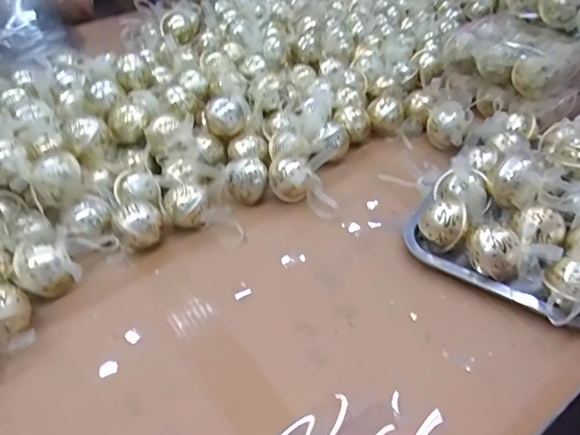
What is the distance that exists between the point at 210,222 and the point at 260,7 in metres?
0.543

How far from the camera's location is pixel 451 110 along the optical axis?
605 mm

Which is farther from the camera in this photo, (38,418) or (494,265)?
(494,265)

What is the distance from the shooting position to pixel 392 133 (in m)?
0.665

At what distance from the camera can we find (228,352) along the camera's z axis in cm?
40.8

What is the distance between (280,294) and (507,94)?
0.465 meters

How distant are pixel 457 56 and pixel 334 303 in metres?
0.455

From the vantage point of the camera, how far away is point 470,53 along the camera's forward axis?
0.651 metres

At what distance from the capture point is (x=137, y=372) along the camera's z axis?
40.1 centimetres

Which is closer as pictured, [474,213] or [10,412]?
[10,412]

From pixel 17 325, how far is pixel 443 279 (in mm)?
415

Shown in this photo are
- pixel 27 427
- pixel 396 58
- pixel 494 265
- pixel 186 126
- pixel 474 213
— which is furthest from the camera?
pixel 396 58

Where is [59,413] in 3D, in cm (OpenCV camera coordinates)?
(-19.5, 16.6, 37.1)

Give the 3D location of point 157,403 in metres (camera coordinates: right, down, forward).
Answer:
(-0.114, 0.160, 0.376)

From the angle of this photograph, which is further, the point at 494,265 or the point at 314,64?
the point at 314,64

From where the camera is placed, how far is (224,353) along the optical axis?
16.01 inches

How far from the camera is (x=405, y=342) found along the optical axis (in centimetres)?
40.5

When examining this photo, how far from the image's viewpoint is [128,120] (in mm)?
559

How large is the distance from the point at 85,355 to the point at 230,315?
13.9 centimetres

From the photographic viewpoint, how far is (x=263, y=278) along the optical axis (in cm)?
46.9

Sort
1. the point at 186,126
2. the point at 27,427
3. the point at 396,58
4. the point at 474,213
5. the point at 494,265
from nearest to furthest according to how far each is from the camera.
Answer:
1. the point at 27,427
2. the point at 494,265
3. the point at 474,213
4. the point at 186,126
5. the point at 396,58

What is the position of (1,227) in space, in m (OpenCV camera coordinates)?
(-0.303, 0.011, 0.462)

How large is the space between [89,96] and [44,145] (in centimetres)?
9.1
